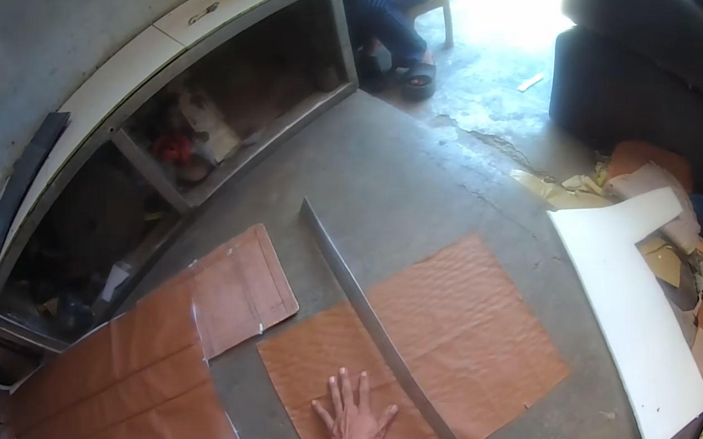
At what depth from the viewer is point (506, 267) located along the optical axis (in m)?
0.633

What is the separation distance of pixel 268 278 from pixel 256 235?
0.384 feet

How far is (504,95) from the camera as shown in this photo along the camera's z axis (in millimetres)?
1085

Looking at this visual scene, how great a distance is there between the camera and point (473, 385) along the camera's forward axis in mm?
530

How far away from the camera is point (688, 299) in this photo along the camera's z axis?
498mm

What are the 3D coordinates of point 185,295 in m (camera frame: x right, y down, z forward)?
(-0.398, 0.169, 0.724)

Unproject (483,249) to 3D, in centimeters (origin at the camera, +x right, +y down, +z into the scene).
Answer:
(26.9, 6.1, 66.2)

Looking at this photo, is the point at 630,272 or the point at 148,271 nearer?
the point at 630,272

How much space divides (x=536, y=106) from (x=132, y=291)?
139.5 cm

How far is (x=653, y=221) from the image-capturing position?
1.986 feet

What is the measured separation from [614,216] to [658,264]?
171 millimetres

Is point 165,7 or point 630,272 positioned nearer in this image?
point 630,272

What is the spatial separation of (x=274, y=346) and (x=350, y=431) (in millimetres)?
238

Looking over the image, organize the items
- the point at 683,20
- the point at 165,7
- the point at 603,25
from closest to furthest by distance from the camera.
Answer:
the point at 683,20
the point at 603,25
the point at 165,7

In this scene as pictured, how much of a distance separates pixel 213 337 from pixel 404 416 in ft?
1.373

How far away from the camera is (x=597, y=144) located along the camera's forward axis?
0.837m

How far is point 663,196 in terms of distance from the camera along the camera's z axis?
0.626 meters

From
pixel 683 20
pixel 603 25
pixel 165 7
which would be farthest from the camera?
pixel 165 7

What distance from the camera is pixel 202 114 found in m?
0.859

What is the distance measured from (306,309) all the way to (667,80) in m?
1.027

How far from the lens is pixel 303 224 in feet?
2.532

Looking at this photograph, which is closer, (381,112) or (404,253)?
(404,253)

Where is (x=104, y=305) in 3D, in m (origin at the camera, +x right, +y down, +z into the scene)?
(-0.677, 0.212, 0.720)
